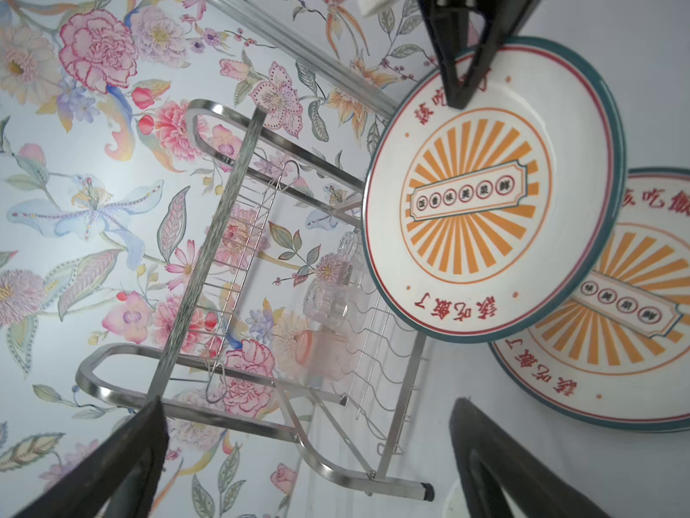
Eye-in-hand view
Measure the width of the plate at x=496, y=182 from the image.
19.1 cm

What's the camera depth reading for the dish rack?
50.3 cm

depth of the plate at x=496, y=182
21.0 cm

